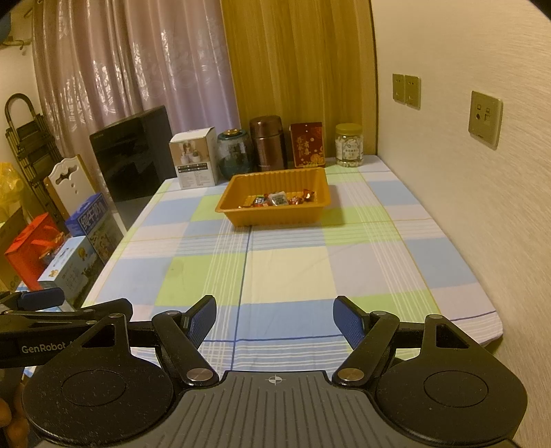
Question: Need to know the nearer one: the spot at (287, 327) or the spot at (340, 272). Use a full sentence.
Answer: Between the spot at (287, 327) and the spot at (340, 272), the one closer to the camera is the spot at (287, 327).

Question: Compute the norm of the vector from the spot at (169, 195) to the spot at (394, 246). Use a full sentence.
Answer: Between the spot at (169, 195) and the spot at (394, 246), the distance is 72.6 cm.

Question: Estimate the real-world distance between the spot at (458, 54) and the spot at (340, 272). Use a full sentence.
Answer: The direct distance between the spot at (458, 54) and the spot at (340, 272) works out to 50.9 cm.

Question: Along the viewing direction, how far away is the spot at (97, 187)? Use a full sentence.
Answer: In camera coordinates, the spot at (97, 187) has a depth of 185.5 cm.

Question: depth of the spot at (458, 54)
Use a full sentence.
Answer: Along the camera's viewing axis, the spot at (458, 54) is 30.5 cm out.

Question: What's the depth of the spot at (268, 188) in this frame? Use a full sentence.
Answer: From the lens, the spot at (268, 188) is about 74.7 cm away.

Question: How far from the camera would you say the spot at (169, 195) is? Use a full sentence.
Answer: Along the camera's viewing axis, the spot at (169, 195) is 83.8 cm out.

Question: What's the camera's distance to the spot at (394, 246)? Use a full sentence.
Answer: The range from the camera to the spot at (394, 246) is 50.9 cm.

